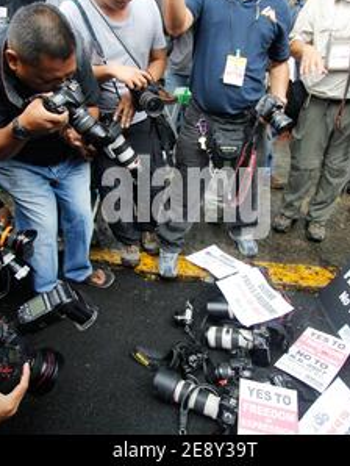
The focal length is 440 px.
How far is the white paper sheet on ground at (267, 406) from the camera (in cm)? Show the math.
Edge pixels: (237, 406), (297, 406)
Real span ≈ 27.6 cm
Span in the image = 297 - 237 = 60 px
Distance = focal length × real span / span in the image = 440 × 27.6 / 60 = 202.4 cm
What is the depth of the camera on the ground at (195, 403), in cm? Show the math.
Edge pixels: (152, 389), (236, 422)
Real span ≈ 41.7 cm
Span in the image = √((236 - 152)² + (422 - 389)²) = 90 px
Distance = focal length × real span / span in the image = 440 × 41.7 / 90 = 203.9 cm
